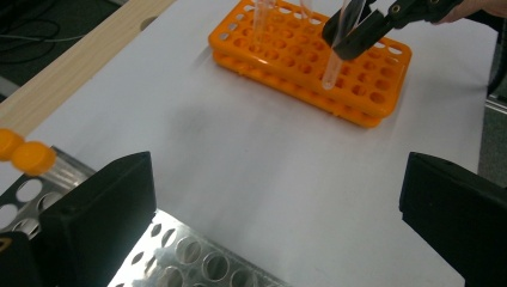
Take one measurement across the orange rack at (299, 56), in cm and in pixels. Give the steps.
Physical size ≈ 24.2 cm
Edge pixels: (218, 25), (400, 91)
Apparent size = sqrt((400 - 218)^2 + (91 - 25)^2) = 194 px
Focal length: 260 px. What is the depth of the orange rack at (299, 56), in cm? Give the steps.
Depth = focal length * physical size / apparent size = 260 * 24.2 / 194 = 32.4 cm
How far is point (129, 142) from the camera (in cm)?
31.3
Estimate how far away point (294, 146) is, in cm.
31.7
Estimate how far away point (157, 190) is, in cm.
28.6
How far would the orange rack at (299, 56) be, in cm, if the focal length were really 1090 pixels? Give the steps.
Depth = focal length * physical size / apparent size = 1090 * 24.2 / 194 = 136.0 cm
